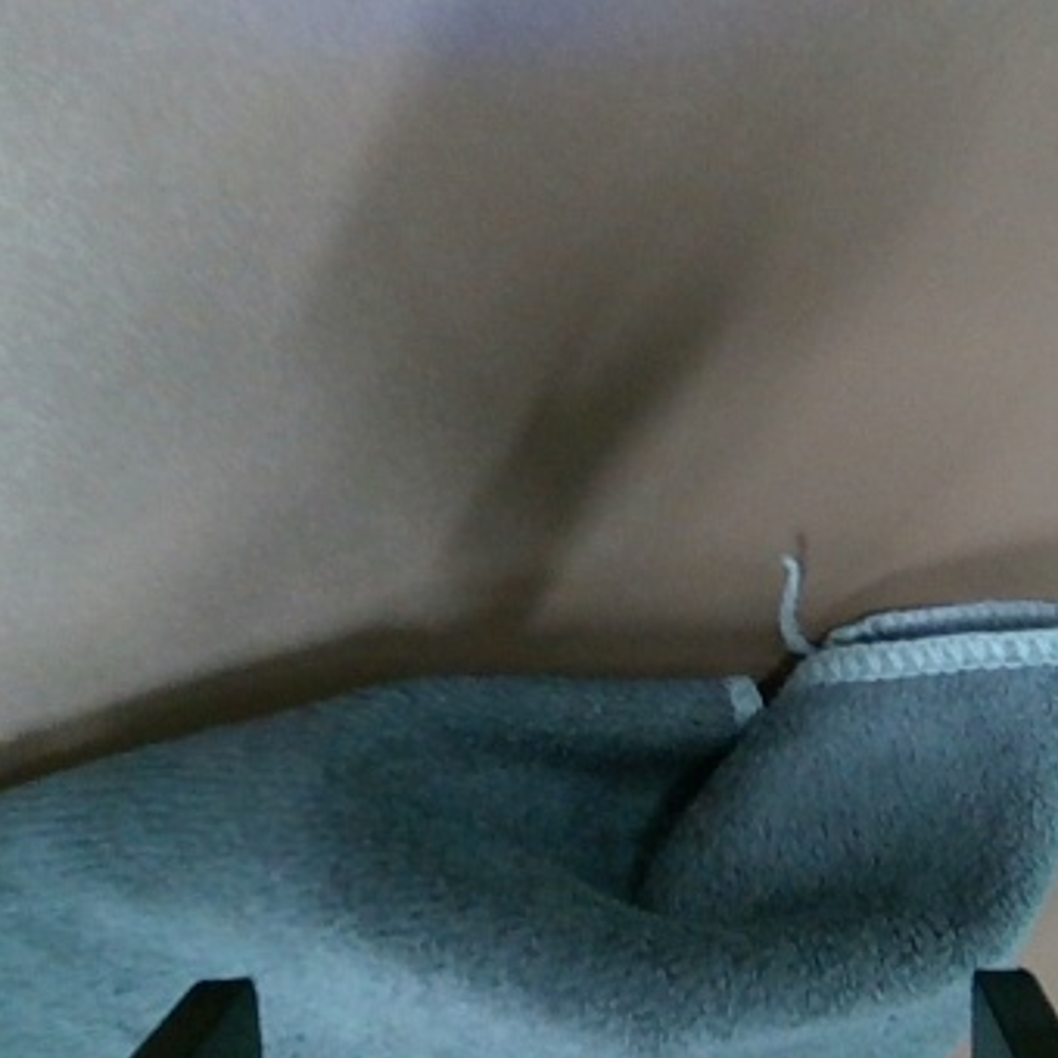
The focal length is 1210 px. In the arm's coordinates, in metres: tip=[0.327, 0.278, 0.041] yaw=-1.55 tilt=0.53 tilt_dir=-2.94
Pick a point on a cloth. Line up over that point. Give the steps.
Cloth: pixel (605, 1047)
Where the gripper would land: (618, 946)
Gap right in the picture ≈ -0.003 m
Gap up in the picture ≈ -0.012 m
Picture right, in the arm's axes = (cos(yaw), sin(yaw)) = (cos(-1.55), sin(-1.55)) = (0.021, -1.000)
Picture up, in the arm's axes = (-sin(yaw), cos(yaw)) = (1.000, 0.021)
Move = gap right × picture right + gap up × picture up = -0.003 × (0.021, -1.000) + (-0.012) × (1.000, 0.021) = (-0.012, 0.003) m
New position = tip + move = (0.327, 0.278) + (-0.012, 0.003) = (0.315, 0.281) m
Distance to move = √((-0.012)² + 0.003²) = 0.012 m
Lined up before moving (within 0.02 m)? 0.012 < 0.02, so yes
